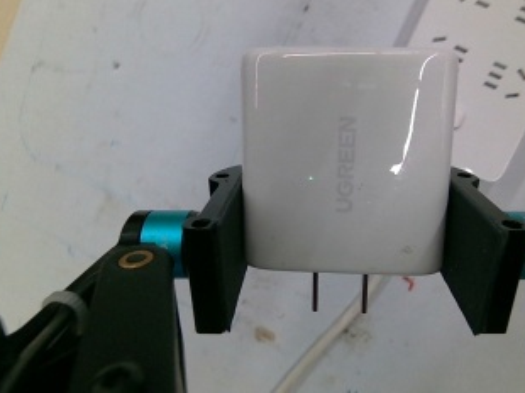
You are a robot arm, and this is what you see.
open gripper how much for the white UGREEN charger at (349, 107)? roughly 0.05 meters
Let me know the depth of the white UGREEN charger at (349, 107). roughly 0.09 meters
